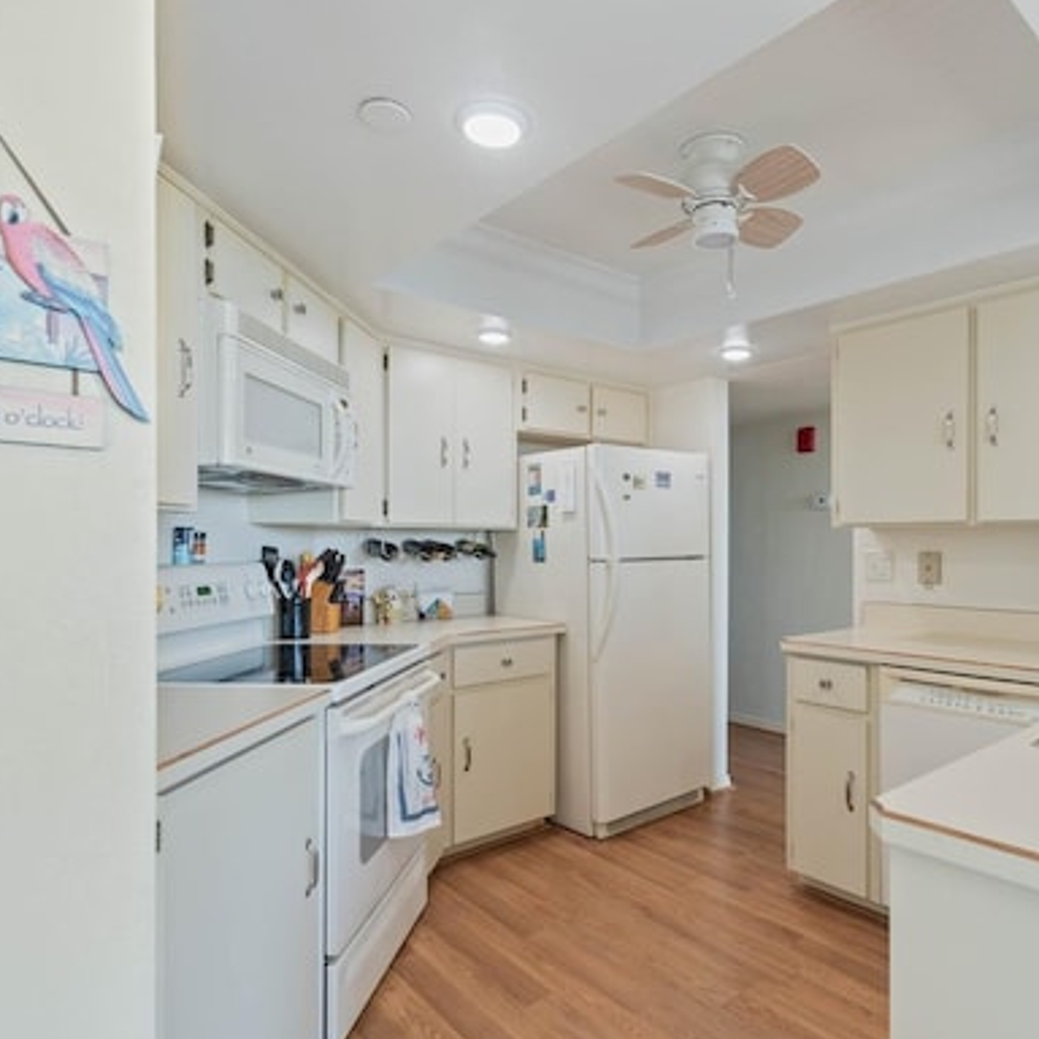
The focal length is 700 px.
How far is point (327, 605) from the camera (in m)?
2.738
